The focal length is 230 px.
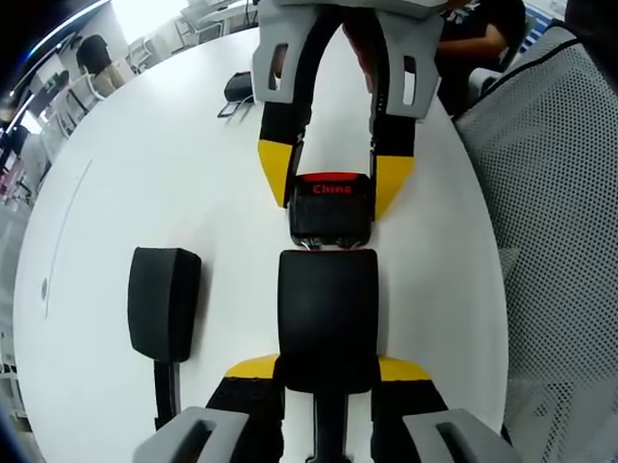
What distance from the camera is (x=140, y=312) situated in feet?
0.37

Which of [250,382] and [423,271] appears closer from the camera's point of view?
[250,382]

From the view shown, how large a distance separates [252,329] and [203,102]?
275 mm

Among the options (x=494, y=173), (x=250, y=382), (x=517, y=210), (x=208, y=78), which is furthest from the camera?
(x=208, y=78)

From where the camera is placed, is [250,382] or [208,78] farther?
[208,78]

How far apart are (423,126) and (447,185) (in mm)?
70

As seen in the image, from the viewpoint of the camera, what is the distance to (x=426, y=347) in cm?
11.3

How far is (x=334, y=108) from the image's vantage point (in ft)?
0.66

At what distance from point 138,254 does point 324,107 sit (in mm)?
204

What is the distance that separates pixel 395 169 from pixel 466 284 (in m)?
0.09

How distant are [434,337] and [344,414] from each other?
7.0 centimetres

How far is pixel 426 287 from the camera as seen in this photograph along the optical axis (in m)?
0.13

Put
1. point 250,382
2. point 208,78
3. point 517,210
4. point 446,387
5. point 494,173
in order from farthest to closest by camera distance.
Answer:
point 208,78 > point 494,173 > point 517,210 > point 446,387 > point 250,382

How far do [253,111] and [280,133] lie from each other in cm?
12.7

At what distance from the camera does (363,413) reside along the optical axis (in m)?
0.10

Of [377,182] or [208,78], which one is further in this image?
[208,78]

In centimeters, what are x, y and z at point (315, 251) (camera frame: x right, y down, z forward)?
(0.3, 1.0, 11.2)

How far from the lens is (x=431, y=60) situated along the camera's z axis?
0.08 meters

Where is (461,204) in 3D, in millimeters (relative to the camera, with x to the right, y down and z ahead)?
(115, -22, 147)

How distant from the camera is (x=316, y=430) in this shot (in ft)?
0.29

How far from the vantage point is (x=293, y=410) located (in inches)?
4.19

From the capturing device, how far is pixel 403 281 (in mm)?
131

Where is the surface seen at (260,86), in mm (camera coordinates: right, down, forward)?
(-27, -78, 106)
